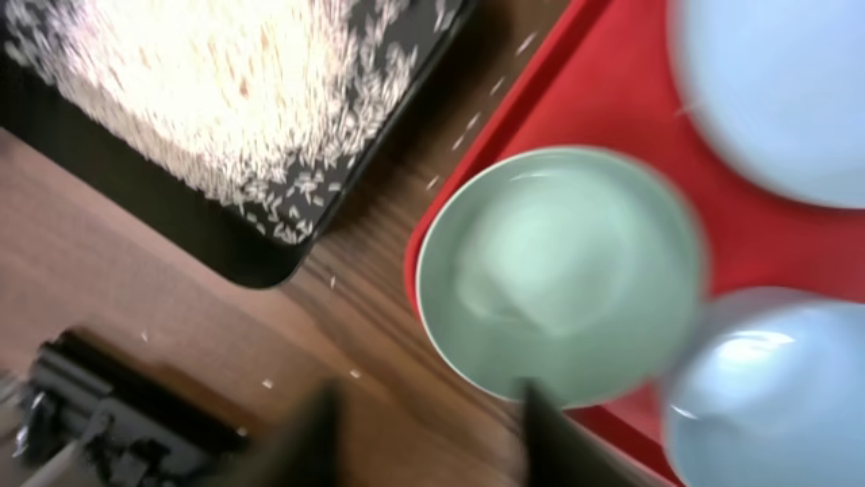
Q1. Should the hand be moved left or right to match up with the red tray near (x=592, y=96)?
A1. right

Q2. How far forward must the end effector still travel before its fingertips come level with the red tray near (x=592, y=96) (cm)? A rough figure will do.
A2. 14

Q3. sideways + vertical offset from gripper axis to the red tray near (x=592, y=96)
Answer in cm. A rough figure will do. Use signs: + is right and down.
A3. [8, -4]

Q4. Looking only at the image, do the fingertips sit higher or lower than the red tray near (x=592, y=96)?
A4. lower

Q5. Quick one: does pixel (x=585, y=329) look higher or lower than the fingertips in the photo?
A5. higher

